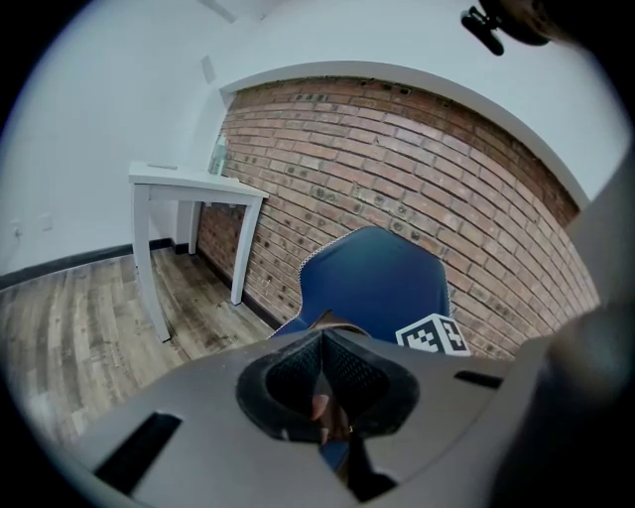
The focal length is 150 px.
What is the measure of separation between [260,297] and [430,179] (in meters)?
1.05

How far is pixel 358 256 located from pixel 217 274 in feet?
3.71

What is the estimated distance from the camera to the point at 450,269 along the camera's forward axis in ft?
1.50

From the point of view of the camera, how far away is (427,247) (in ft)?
1.59

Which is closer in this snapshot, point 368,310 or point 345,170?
point 368,310

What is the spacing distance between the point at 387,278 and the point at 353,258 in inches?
4.21

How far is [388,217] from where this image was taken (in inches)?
20.79

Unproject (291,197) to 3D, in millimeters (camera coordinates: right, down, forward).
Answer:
(-131, -270, 684)

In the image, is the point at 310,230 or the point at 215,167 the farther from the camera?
the point at 215,167

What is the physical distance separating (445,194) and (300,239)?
630mm

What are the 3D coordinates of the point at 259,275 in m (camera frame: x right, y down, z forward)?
(-0.354, 0.127, 0.858)

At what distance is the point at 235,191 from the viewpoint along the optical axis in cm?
55.7

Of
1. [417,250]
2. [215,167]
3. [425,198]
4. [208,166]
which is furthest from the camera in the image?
[208,166]

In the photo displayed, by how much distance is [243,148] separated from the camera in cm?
77.0

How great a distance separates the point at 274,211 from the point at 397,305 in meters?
0.68

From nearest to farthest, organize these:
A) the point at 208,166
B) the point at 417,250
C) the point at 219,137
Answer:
the point at 417,250, the point at 219,137, the point at 208,166

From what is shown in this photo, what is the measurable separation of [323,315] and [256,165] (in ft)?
2.77

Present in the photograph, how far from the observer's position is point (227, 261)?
3.243 ft

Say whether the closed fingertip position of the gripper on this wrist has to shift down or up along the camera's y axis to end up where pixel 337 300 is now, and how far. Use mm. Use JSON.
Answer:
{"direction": "down", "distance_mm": 80}

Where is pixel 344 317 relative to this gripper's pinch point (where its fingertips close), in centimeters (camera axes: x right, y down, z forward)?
(6.9, 13.4, 30.7)

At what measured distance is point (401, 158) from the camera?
1.529ft

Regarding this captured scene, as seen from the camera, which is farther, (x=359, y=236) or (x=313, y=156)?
(x=313, y=156)

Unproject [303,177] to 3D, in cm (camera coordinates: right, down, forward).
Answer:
(-7.1, -35.5, 64.1)

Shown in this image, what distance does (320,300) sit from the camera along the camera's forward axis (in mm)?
445

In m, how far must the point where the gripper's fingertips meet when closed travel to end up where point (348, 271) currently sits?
0.31

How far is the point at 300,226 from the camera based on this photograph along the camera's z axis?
0.69 m

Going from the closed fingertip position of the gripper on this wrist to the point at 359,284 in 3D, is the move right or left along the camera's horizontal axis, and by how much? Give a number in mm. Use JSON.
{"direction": "right", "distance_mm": 105}
